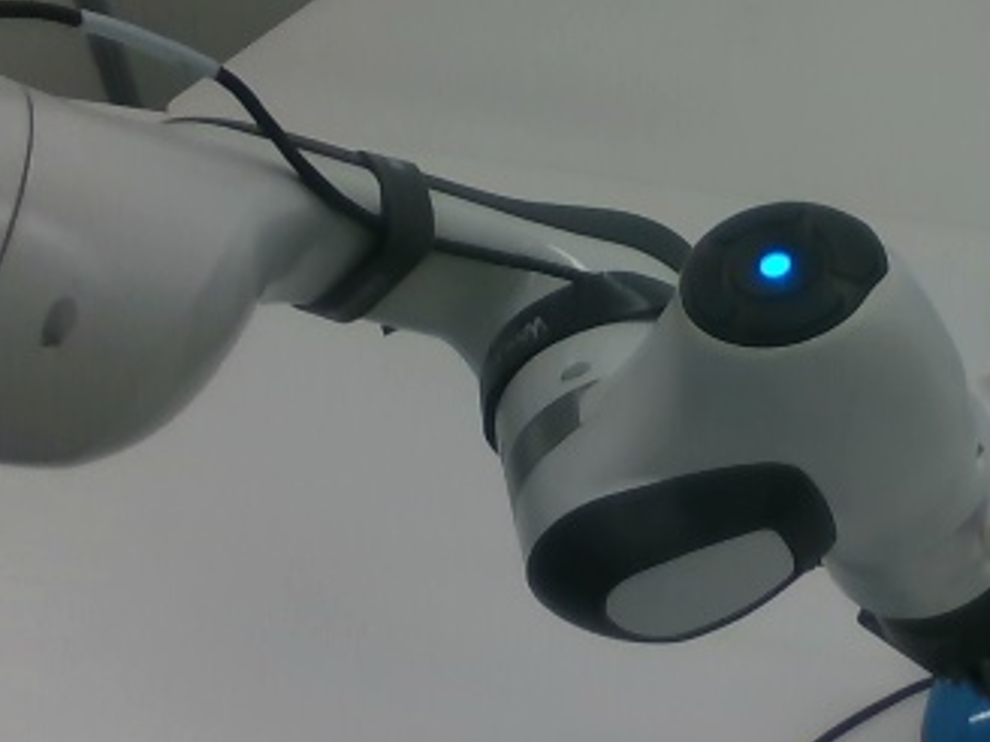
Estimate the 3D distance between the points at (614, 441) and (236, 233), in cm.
15.4
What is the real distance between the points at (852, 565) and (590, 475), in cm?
12.1
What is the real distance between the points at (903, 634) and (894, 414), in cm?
15.9
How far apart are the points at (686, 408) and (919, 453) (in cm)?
8.8
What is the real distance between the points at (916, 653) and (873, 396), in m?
0.19
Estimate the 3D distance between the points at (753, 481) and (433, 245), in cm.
15.0
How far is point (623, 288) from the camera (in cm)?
70.2
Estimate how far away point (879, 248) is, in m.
0.63
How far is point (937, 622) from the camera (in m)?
0.74
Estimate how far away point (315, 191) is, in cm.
62.9
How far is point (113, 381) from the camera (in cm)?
52.2
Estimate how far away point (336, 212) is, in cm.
64.4
